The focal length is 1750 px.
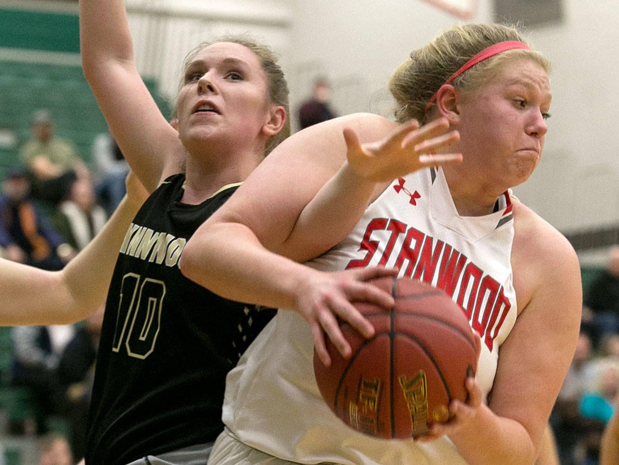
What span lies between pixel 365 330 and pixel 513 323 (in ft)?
3.91

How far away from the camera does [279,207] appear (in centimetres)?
369

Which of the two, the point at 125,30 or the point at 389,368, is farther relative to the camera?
the point at 125,30

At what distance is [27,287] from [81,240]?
1352 cm

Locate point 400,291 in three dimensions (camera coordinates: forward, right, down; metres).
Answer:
(3.33, 0.17, 0.11)

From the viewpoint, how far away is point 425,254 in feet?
13.0

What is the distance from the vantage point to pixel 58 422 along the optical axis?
16.1 m

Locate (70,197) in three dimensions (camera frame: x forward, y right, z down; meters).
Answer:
(19.91, -2.71, -0.39)

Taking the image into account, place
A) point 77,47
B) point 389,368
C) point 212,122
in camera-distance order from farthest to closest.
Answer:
point 77,47
point 212,122
point 389,368

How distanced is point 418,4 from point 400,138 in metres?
29.7

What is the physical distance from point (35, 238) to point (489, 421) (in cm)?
1491

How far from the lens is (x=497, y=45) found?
4230mm

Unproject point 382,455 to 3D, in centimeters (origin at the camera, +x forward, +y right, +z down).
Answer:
(392, 16, 50)

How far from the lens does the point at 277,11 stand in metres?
36.1

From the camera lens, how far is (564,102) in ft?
96.0

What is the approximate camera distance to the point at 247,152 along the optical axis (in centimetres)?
501

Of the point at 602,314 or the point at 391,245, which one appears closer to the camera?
the point at 391,245

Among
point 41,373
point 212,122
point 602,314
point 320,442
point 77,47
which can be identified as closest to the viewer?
point 320,442

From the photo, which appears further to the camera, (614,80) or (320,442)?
(614,80)

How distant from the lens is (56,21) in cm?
3311

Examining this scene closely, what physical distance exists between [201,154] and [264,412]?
3.57 feet

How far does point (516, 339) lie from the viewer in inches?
167

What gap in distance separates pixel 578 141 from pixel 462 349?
26.2m
